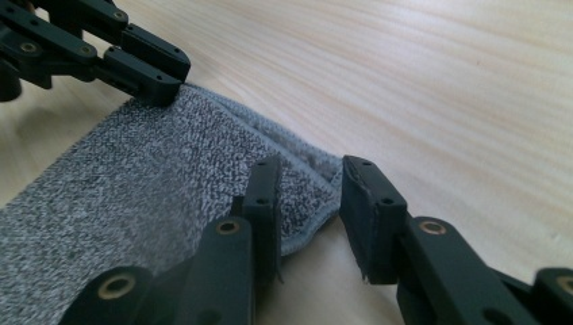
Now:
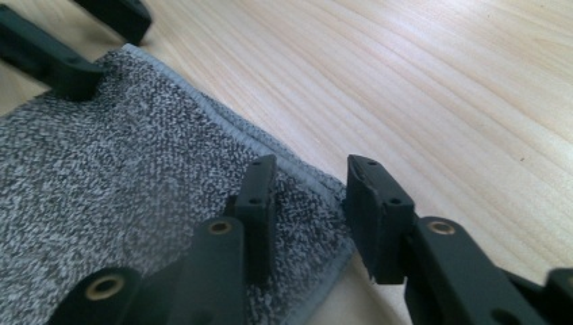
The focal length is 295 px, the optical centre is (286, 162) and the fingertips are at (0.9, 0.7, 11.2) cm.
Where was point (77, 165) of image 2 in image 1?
[137, 160]
